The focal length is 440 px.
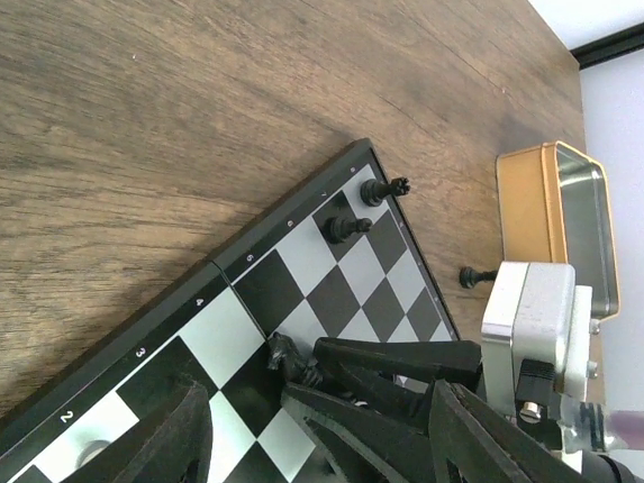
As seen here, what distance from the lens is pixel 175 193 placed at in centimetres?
20.4

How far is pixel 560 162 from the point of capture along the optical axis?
0.505 metres

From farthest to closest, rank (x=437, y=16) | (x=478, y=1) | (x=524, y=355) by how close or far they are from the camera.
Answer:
(x=478, y=1)
(x=437, y=16)
(x=524, y=355)

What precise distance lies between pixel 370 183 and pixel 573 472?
225 millimetres

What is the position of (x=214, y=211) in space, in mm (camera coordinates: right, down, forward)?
(-53, -15, 218)

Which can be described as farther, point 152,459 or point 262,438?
point 262,438

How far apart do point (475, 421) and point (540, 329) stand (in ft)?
0.219

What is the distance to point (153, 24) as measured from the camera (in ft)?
0.678

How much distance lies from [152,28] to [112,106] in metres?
0.046

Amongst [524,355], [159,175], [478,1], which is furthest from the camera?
[478,1]

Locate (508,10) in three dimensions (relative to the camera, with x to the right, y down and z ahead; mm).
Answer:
(226, -280, 536)

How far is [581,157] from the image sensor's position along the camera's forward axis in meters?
0.492

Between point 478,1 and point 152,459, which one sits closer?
point 152,459

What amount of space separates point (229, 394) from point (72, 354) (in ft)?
0.216

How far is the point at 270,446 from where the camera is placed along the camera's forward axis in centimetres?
20.4

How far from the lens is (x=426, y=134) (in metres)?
0.367

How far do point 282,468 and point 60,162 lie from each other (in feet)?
0.549

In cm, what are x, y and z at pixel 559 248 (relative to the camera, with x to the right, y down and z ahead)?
(22.0, 0.7, 40.8)

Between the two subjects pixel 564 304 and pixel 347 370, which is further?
pixel 347 370

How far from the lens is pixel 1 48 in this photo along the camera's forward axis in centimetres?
16.2

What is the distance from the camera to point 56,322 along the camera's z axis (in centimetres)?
16.4

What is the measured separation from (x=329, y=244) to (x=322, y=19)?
15.4cm

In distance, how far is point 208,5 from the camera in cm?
23.0
